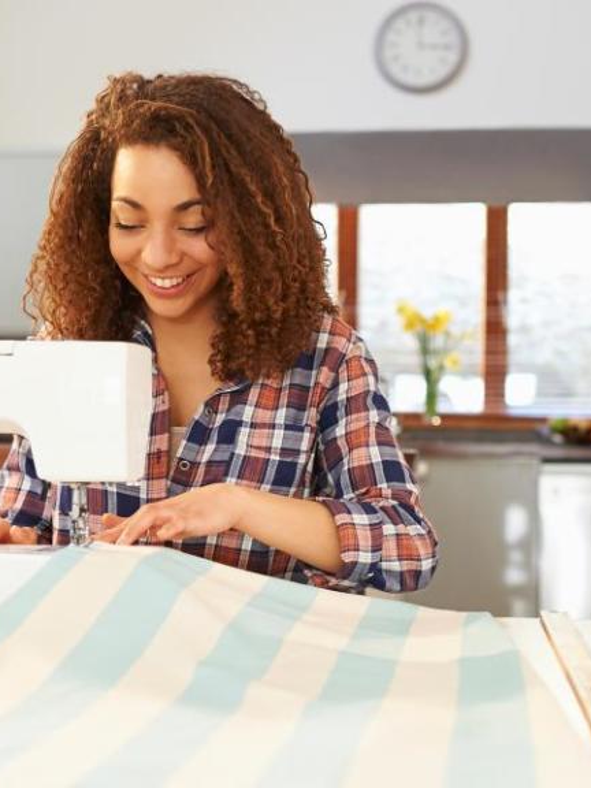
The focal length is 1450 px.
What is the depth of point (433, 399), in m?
5.121
